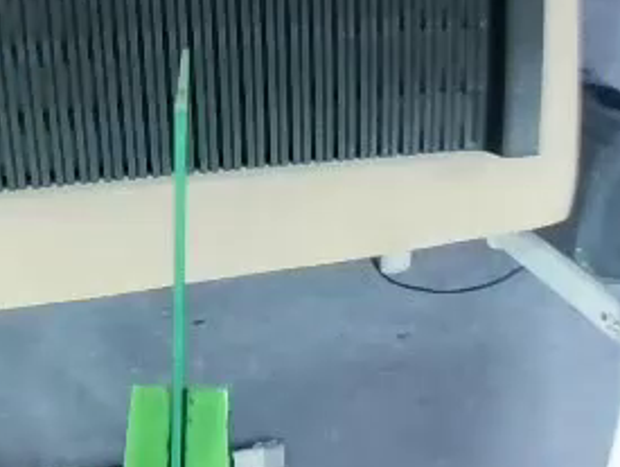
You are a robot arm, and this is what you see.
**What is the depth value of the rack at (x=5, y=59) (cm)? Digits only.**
46.0

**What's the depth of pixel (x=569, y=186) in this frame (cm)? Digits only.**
63.8

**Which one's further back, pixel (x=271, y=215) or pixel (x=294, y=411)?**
pixel (x=294, y=411)

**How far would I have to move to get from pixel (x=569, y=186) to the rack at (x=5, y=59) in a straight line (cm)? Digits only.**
44.1

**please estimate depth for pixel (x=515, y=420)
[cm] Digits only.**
189.9

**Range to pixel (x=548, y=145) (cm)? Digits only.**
61.6

